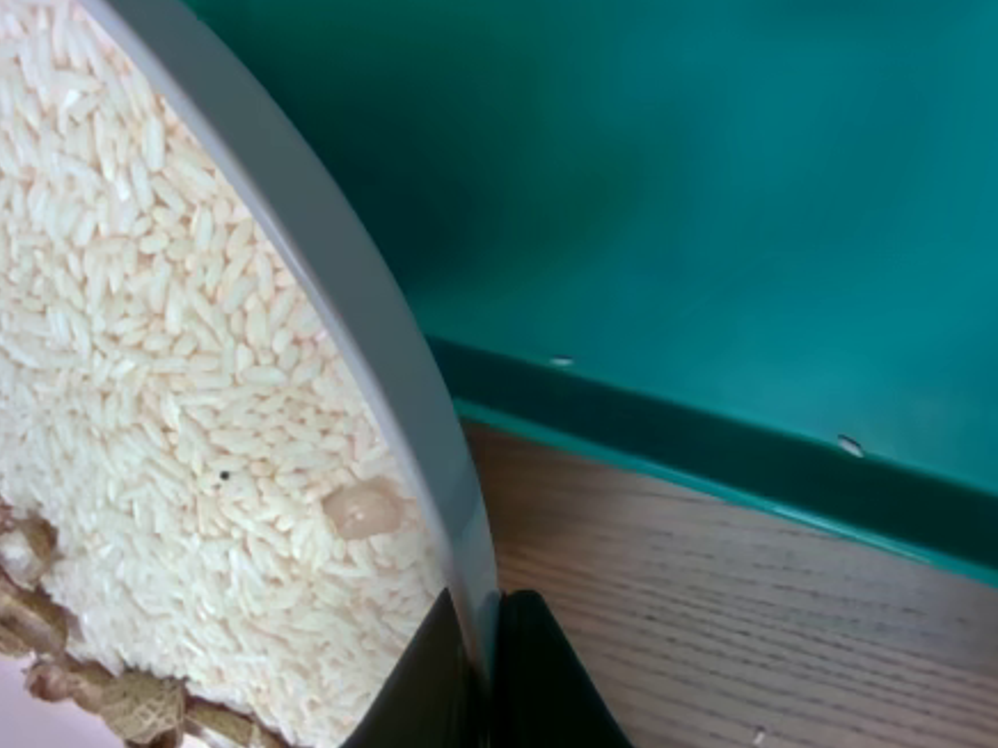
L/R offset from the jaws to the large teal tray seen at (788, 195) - Right: 0.070 m.
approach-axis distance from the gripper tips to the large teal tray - 0.102 m.
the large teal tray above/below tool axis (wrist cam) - Up: 0.031 m.
